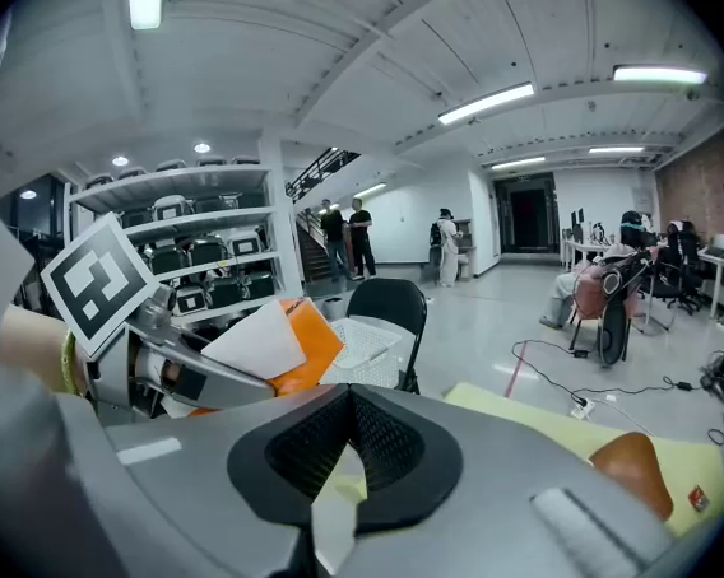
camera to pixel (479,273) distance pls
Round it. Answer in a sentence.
The estimated depth of pixel (479,273) from the camera is 397 centimeters.

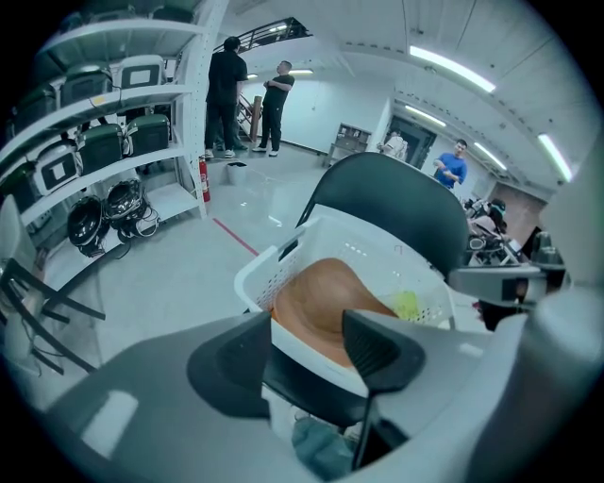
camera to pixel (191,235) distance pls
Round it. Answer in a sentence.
The estimated depth of pixel (191,235) from the camera is 94 centimeters.

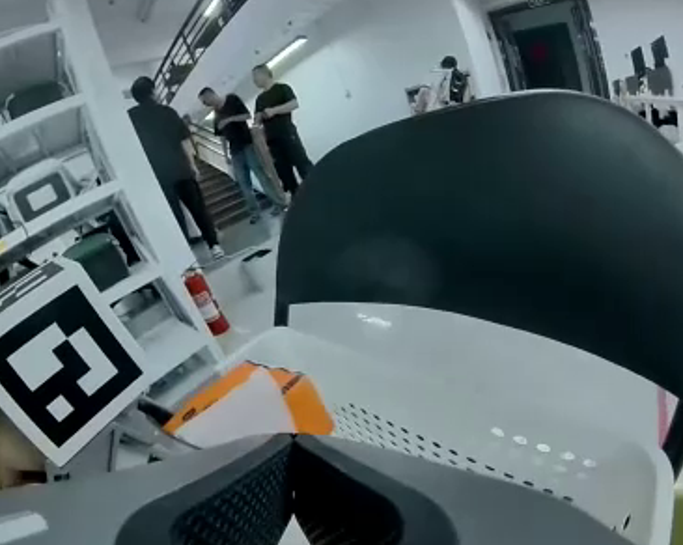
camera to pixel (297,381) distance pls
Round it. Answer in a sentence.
The estimated depth of pixel (297,381) from the camera is 19 centimeters.

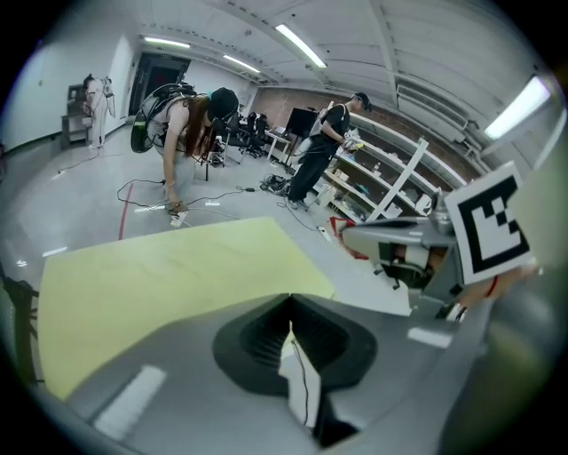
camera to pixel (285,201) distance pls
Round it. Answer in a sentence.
The estimated depth of pixel (285,201) from the camera is 200 centimeters.

